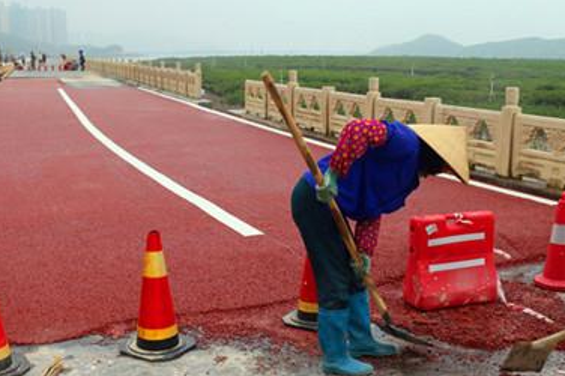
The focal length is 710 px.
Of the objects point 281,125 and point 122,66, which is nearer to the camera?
point 281,125

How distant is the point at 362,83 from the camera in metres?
40.1

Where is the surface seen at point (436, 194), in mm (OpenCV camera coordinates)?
(1939, 82, 8857)

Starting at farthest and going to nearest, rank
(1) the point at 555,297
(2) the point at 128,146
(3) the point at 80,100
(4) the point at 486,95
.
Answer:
(4) the point at 486,95 → (3) the point at 80,100 → (2) the point at 128,146 → (1) the point at 555,297

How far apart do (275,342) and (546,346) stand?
1.67 meters

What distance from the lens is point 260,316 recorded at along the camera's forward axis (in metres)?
4.89

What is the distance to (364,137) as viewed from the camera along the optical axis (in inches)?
140

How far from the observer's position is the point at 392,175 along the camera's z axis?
3776 mm

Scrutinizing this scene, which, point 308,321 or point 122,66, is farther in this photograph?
point 122,66

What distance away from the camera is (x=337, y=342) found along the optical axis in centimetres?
397

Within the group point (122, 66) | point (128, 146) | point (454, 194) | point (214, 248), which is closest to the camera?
point (214, 248)

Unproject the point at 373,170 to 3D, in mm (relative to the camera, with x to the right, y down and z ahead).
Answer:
(485, -93, 3787)

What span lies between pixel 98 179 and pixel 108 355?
6.05 meters

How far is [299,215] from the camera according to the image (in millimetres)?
3909

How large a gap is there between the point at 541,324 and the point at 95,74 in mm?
46729

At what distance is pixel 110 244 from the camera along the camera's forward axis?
666 cm

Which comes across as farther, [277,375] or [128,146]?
[128,146]

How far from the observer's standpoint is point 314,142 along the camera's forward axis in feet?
45.8

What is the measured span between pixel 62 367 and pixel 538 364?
266 centimetres

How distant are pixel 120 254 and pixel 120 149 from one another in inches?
277

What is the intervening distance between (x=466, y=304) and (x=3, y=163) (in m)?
8.67

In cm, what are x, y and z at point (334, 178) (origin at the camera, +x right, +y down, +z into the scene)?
(27, -5, 369)

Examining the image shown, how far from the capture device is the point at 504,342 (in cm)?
441
